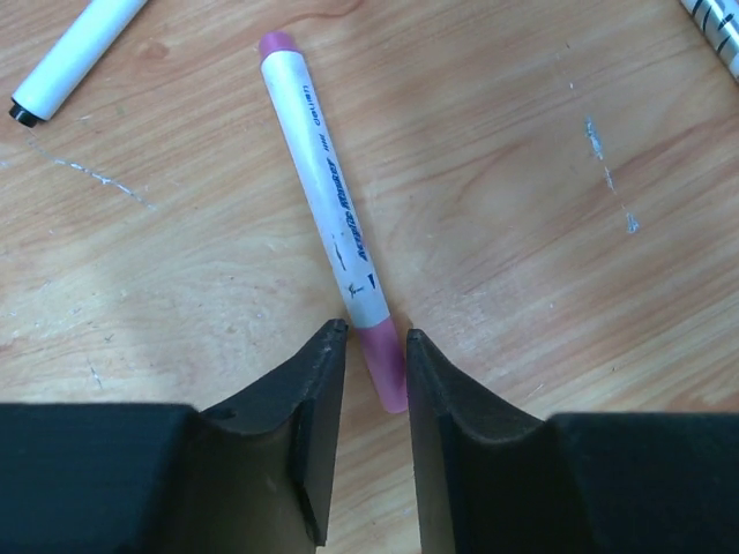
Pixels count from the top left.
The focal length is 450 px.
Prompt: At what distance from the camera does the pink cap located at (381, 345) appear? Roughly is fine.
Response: about 0.14 m

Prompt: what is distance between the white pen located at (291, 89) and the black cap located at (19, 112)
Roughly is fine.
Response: about 0.08 m

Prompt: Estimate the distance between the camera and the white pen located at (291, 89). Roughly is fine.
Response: about 0.13 m

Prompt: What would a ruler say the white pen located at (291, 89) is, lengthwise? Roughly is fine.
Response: about 0.13 m

